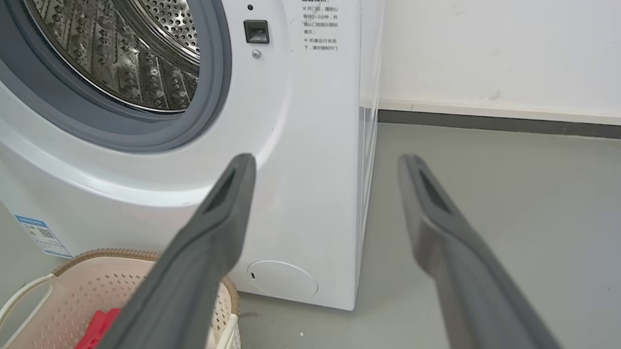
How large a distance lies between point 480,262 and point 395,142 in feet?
3.019

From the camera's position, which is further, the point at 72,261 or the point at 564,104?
the point at 564,104

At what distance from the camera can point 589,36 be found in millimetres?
754

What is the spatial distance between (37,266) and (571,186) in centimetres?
114.2

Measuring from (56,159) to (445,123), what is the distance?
2.889 ft

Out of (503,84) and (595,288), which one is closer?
(595,288)

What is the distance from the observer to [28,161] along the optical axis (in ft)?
1.696

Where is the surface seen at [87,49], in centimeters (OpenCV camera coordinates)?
(-41.3, -23.2, 65.6)

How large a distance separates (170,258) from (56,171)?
563mm

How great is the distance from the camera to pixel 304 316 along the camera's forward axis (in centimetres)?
63.1

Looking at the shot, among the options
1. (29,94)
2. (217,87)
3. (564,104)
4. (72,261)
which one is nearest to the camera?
(217,87)

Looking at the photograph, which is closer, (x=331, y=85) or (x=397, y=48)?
(x=331, y=85)

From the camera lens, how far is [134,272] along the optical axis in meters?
0.580

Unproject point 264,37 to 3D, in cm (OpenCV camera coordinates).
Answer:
(-4.4, -12.9, 33.0)

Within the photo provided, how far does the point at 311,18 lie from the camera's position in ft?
0.946

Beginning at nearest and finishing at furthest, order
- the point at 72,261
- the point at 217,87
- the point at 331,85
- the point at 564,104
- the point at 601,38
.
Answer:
1. the point at 331,85
2. the point at 217,87
3. the point at 72,261
4. the point at 601,38
5. the point at 564,104

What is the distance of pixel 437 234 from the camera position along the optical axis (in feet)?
0.283

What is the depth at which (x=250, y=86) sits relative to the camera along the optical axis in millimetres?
371

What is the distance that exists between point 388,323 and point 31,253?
72.3cm

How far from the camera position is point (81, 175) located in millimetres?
532

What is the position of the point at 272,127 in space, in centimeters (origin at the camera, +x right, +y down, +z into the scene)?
(-4.2, -5.3, 39.5)

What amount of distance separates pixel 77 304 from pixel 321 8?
581mm

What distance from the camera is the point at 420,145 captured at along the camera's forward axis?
0.949 m
